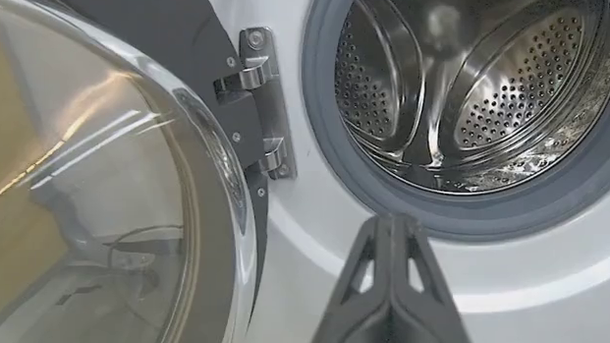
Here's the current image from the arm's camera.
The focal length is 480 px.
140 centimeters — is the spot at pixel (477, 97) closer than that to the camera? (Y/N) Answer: Y.
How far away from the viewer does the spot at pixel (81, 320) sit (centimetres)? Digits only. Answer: 30.8
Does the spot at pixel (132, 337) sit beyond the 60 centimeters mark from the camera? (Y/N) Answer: N.
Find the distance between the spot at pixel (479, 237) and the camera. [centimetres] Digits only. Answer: 47.9
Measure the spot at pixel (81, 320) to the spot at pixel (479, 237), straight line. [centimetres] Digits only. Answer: 35.7
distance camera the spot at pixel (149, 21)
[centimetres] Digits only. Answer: 32.3
